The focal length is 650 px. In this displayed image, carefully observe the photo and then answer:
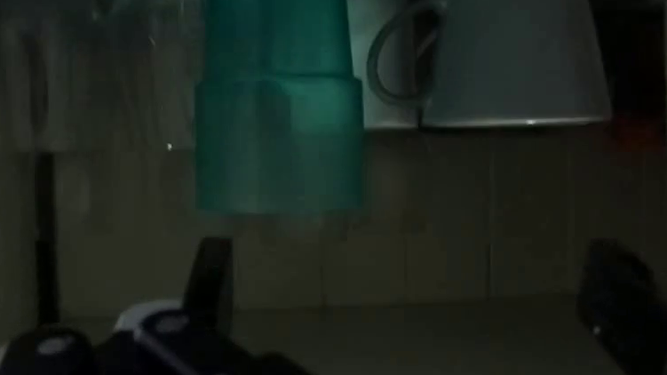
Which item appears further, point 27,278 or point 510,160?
point 510,160

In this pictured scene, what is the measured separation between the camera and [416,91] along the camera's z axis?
37.1 centimetres

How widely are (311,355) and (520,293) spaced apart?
0.242 meters

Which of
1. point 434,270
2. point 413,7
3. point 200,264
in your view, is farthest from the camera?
point 434,270

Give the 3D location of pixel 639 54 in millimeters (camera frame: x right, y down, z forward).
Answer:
(276, -121, 619)

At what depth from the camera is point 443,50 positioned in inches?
14.11

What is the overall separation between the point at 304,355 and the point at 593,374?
0.207 metres

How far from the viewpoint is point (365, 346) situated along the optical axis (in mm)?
520

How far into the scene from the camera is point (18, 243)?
0.475 meters

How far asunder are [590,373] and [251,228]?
0.296 m

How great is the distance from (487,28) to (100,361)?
281 millimetres

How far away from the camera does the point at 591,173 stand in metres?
0.651

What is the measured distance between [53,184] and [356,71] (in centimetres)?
32.0

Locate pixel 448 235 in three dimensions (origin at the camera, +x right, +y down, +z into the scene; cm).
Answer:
(10.8, 4.6, 62.6)

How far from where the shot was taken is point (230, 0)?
0.991 ft

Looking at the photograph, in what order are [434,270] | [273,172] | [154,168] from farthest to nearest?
[434,270], [154,168], [273,172]

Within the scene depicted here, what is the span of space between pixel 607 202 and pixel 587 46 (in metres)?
0.348

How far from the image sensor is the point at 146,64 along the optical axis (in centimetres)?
37.4

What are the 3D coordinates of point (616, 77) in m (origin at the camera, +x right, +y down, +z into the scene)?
(0.259, -0.101, 0.625)

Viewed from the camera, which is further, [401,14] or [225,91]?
[401,14]

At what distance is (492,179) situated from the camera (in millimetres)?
631

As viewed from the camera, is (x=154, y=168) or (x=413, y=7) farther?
(x=154, y=168)

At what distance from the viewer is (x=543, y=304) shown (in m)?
0.628
